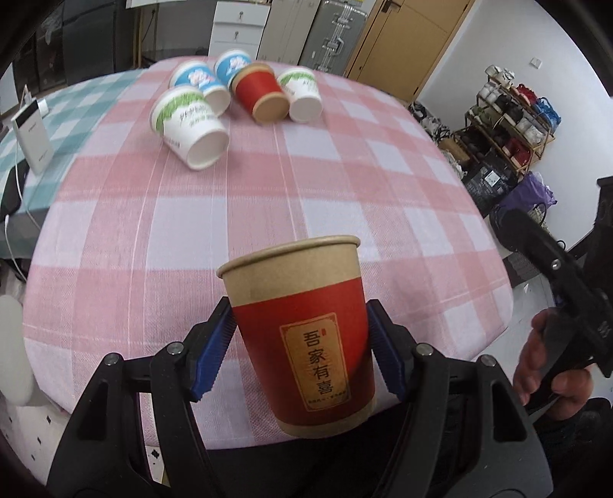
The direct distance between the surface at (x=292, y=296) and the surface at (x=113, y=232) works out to 21.7 centimetres.
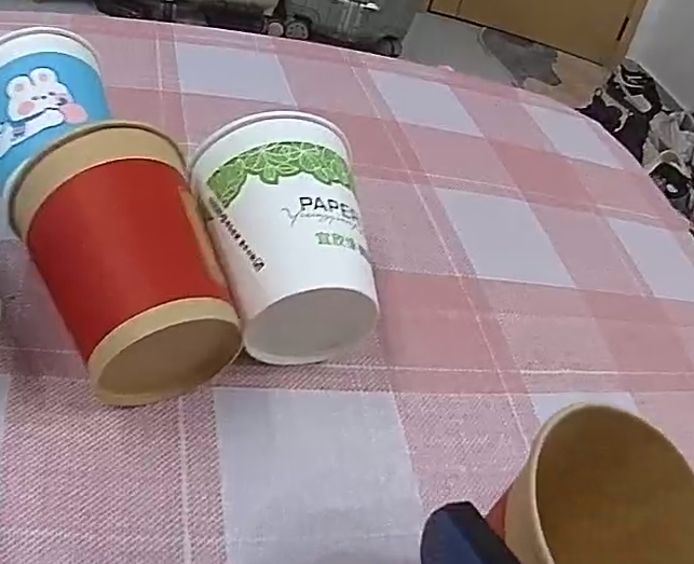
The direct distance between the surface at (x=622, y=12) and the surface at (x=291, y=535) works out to 324.5 centimetres.
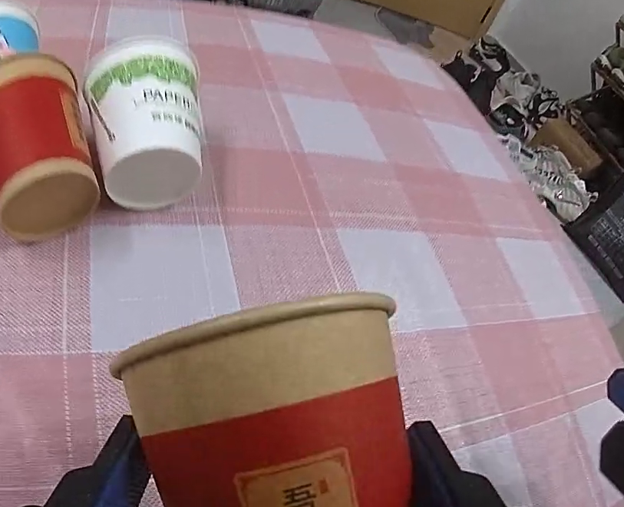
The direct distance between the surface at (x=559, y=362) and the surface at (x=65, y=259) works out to 36.3 centimetres.
